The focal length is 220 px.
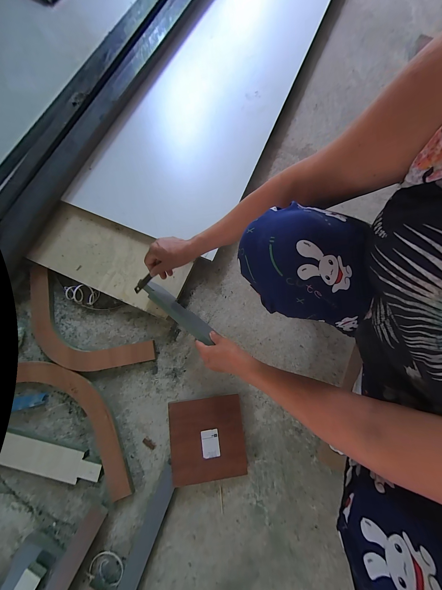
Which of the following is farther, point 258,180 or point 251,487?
point 258,180

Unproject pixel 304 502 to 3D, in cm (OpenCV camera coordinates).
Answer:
(19.5, 48.2, 50.5)

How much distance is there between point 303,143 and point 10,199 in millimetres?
844

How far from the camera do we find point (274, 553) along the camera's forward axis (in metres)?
0.486

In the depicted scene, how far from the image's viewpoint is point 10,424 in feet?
1.726

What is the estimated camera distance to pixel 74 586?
45.7 cm

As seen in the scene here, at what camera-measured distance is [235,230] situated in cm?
39.7

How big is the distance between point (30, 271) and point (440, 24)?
153.8cm

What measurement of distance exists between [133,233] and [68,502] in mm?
662

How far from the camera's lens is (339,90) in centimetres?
72.0

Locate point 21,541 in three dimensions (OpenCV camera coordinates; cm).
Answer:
(-44.1, 54.5, 48.2)

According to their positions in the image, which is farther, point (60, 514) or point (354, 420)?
point (60, 514)

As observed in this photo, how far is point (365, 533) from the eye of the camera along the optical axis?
226 mm

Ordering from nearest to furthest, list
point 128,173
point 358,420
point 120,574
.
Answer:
point 358,420, point 120,574, point 128,173

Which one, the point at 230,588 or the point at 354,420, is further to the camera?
the point at 230,588

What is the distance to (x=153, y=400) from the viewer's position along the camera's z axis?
55.8 cm

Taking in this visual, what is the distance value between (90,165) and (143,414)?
69.1 centimetres

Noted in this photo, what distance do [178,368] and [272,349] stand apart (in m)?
0.255

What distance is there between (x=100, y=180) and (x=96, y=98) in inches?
8.88

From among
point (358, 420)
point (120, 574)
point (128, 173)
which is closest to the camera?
point (358, 420)

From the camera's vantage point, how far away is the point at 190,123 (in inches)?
26.82

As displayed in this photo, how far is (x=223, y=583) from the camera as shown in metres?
0.476

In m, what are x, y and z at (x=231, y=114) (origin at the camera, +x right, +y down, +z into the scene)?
(0.034, -0.565, 0.680)
